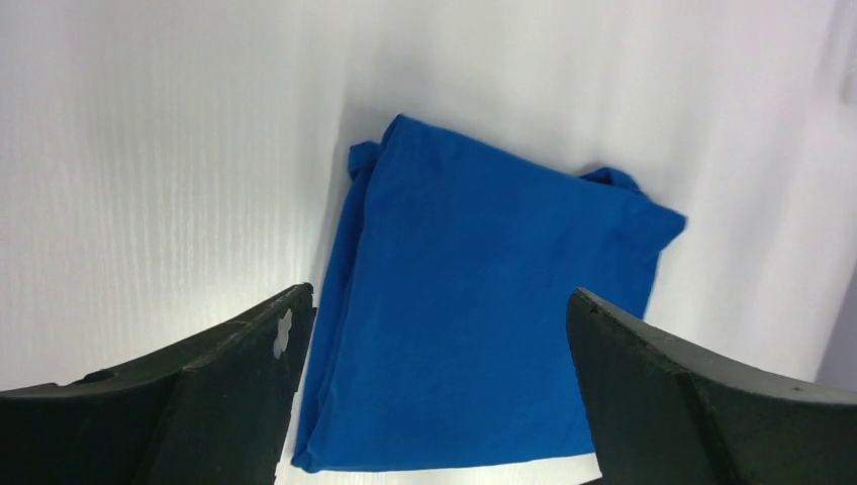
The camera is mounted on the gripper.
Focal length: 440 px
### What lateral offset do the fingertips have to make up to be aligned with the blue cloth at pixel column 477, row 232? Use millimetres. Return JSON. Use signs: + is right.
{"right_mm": 25}

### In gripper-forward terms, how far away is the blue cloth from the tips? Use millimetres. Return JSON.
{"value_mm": 97}

